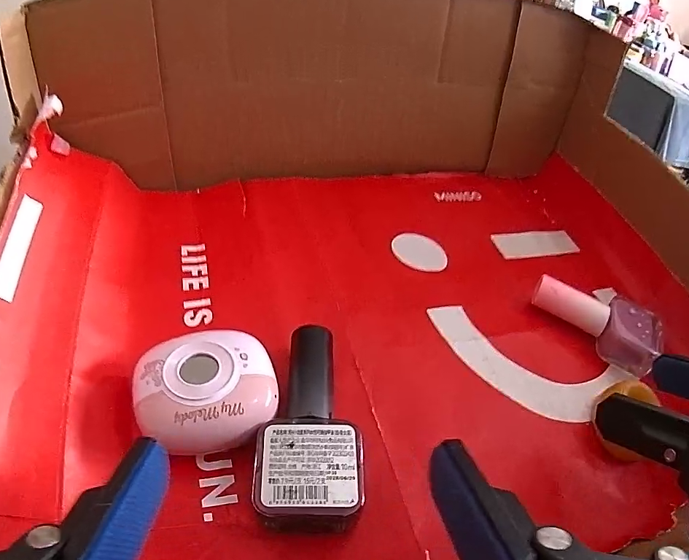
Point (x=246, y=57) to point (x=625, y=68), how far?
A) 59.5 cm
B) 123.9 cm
B
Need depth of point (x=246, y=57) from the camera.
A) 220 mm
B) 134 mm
A
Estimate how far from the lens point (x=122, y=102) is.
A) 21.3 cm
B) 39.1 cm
A
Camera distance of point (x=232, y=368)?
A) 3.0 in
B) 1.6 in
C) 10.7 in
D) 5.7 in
D
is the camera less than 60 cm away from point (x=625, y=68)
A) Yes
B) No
B
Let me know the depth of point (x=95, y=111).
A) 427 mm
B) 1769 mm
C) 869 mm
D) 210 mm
D
